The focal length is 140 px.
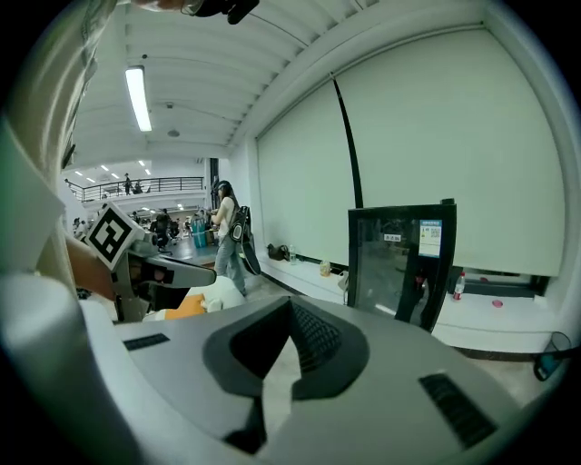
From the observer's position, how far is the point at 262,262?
2.229 m

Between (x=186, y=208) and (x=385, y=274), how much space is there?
6924 millimetres

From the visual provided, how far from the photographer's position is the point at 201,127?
1926mm

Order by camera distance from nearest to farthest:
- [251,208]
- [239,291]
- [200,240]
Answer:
[239,291] < [251,208] < [200,240]

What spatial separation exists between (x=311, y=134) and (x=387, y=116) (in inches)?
31.80

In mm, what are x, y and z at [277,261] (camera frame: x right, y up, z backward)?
(-207, -466, -1985)

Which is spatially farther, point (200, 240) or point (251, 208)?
point (200, 240)

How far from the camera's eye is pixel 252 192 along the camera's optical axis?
2.316 m

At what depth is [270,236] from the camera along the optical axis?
2295 mm

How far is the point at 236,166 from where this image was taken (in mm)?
2654

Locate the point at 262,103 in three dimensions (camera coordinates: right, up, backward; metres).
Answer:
(-0.421, 1.866, -1.576)

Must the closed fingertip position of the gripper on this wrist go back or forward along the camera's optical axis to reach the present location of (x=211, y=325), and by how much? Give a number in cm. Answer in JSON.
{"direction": "back", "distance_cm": 5.0}

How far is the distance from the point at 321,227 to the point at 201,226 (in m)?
3.712

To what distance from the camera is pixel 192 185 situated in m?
5.461

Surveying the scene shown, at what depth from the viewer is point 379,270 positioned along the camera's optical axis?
442mm

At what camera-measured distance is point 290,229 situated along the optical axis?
185.1cm

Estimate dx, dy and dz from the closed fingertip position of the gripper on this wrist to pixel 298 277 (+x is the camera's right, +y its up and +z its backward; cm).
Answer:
(8.7, -51.2, -145.8)

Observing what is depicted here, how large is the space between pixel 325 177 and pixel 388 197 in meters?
0.640

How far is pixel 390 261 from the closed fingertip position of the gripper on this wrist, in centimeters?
46.2

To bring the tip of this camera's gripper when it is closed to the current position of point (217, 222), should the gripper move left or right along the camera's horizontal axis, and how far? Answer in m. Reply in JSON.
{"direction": "left", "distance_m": 0.869}

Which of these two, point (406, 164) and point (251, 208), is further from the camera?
point (251, 208)

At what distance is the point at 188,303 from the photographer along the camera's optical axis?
96.9cm

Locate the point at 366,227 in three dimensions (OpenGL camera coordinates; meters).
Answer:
(0.277, 0.008, -0.470)

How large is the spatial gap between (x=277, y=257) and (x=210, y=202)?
5.001 metres

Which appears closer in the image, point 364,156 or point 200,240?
point 364,156

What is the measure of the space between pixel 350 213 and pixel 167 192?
7151mm

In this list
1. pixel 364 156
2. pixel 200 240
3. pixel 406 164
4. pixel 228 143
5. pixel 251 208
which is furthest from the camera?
pixel 200 240
